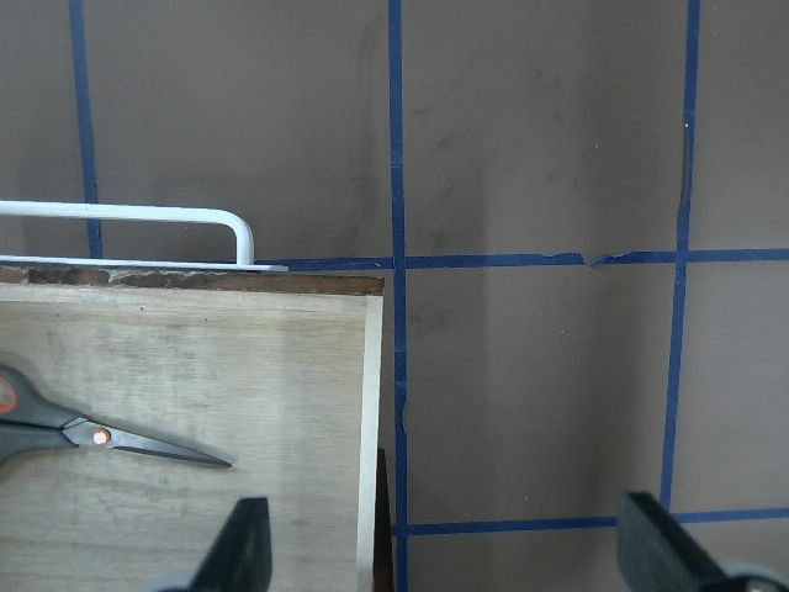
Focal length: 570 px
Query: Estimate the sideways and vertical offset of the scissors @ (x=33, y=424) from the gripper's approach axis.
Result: To center the scissors @ (x=33, y=424) on the tool axis, the gripper moves 23.7 centimetres to the left and 4.0 centimetres down.
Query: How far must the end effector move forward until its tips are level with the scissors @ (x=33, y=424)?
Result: 18.5 centimetres from the fingertips.
